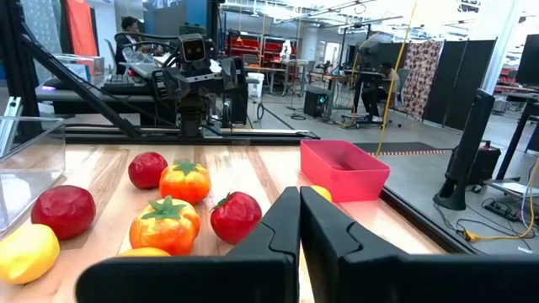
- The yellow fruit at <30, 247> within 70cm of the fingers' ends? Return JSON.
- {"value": true}
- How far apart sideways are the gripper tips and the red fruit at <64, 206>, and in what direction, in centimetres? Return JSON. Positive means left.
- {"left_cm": 27.0}
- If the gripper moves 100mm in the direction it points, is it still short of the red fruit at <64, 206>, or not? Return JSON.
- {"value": true}
